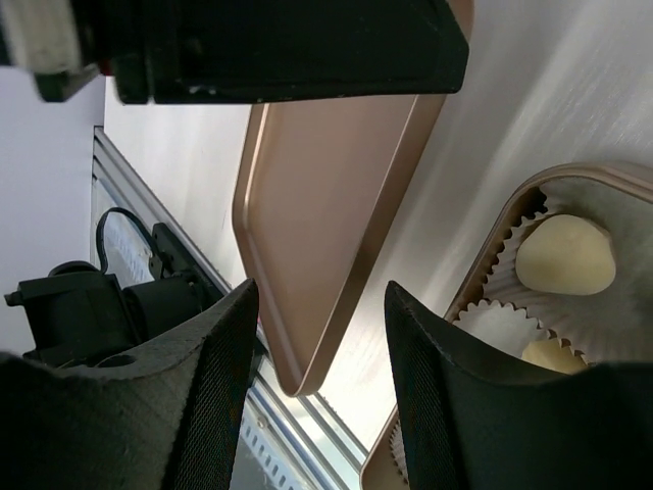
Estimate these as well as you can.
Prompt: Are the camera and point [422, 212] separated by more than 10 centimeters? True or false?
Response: true

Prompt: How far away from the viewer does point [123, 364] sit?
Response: 7.6 centimeters

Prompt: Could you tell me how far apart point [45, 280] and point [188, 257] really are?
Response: 12.4 centimeters

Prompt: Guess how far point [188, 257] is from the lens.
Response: 39.2 centimeters

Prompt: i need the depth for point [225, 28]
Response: 7.6 centimeters

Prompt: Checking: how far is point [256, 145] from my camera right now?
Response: 28.6 centimeters

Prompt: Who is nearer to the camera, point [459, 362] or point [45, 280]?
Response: point [459, 362]

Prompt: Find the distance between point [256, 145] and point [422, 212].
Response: 13.8 centimeters

